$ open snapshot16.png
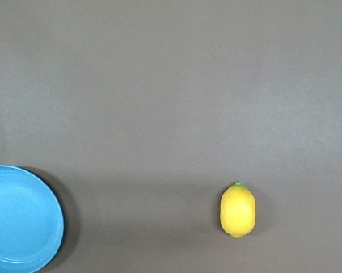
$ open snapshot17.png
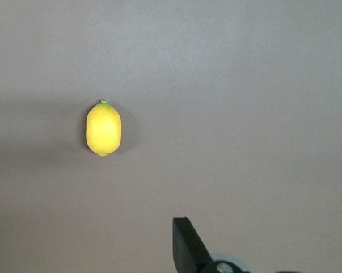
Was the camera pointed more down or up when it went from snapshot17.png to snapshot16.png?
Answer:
up
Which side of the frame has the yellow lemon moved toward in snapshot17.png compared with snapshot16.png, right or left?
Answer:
left
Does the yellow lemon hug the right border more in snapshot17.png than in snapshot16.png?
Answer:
no
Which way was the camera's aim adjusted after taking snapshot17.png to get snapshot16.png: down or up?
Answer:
up
